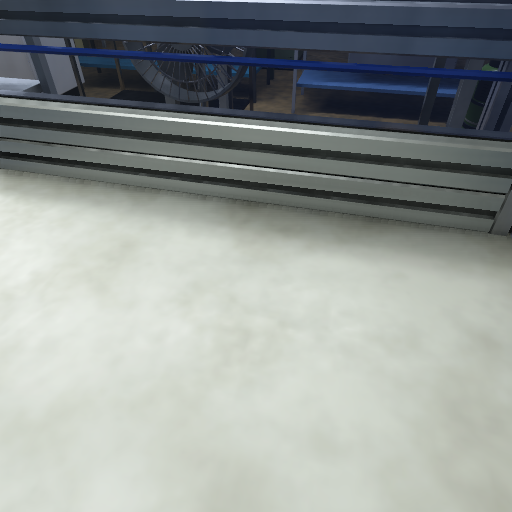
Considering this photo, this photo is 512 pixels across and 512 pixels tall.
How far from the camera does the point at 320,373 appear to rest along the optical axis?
0.24m

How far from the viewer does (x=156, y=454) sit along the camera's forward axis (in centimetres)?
20.6

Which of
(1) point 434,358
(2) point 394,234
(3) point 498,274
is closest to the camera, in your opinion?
(1) point 434,358

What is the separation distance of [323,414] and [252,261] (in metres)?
0.14

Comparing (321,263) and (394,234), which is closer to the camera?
(321,263)

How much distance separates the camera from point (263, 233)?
35.8 centimetres

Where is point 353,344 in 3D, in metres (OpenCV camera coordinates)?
(0.066, 0.060, 0.261)

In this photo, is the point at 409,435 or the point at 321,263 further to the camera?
the point at 321,263

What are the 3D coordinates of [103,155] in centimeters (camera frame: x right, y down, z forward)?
(-16.2, -10.7, 40.8)

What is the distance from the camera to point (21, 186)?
0.43 m

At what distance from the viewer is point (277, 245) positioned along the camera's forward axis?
1.129 feet

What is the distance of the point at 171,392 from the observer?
0.769ft

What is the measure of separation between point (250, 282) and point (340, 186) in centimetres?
13.3

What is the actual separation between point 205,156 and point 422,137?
0.20 metres

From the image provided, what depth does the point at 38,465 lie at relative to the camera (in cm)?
20.3

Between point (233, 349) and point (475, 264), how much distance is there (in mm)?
217

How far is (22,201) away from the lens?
404 millimetres

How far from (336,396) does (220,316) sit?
0.322ft

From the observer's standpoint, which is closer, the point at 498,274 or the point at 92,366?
the point at 92,366

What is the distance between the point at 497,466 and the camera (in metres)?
0.20

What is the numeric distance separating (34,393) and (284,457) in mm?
155

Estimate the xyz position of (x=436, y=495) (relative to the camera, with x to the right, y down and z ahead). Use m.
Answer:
(0.090, 0.119, 0.191)

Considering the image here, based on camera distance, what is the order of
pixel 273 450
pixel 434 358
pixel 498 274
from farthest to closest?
1. pixel 498 274
2. pixel 434 358
3. pixel 273 450
